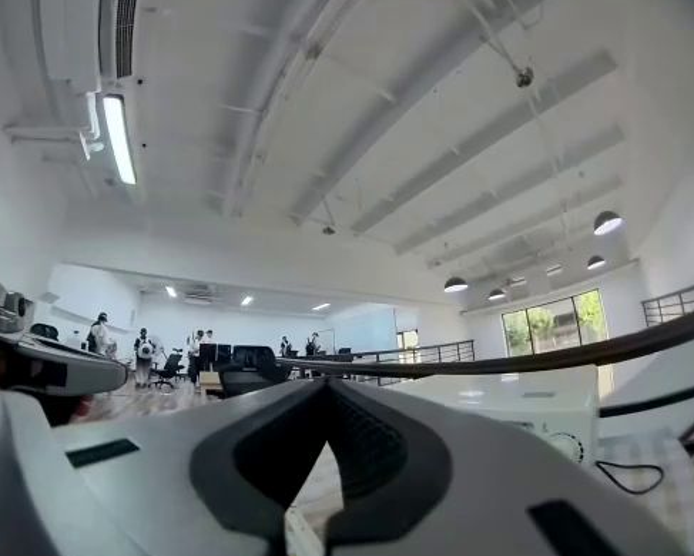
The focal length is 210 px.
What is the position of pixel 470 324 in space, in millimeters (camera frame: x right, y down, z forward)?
(3681, 1365, 5870)

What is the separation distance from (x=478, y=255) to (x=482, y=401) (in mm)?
6203

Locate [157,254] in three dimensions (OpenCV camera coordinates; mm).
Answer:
(-3113, -389, 2786)

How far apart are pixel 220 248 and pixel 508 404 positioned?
13.318 ft

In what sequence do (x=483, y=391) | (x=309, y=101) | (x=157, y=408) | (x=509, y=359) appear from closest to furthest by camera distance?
(x=483, y=391) → (x=509, y=359) → (x=309, y=101) → (x=157, y=408)

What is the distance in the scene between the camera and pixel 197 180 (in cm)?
270.3

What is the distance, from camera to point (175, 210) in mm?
3056

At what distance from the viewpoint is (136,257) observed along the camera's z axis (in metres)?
2.575

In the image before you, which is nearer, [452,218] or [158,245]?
[158,245]

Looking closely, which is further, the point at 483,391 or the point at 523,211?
the point at 523,211

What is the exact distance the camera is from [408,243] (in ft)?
17.342

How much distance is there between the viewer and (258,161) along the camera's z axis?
2429mm

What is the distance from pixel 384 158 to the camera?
301.5cm

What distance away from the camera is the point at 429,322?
5.676m

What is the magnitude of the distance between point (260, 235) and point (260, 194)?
82.2 cm

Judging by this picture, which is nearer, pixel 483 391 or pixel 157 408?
pixel 483 391

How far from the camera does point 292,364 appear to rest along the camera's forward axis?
201.6 cm

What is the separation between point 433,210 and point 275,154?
127.40 inches

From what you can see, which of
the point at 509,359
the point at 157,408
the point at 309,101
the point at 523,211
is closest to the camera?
the point at 509,359

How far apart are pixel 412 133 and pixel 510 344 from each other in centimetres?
596.5

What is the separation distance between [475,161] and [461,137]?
0.577m

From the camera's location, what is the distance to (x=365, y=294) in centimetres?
487.6

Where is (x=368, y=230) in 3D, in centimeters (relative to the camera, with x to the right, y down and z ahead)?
(48.4, -107.1, 474.4)
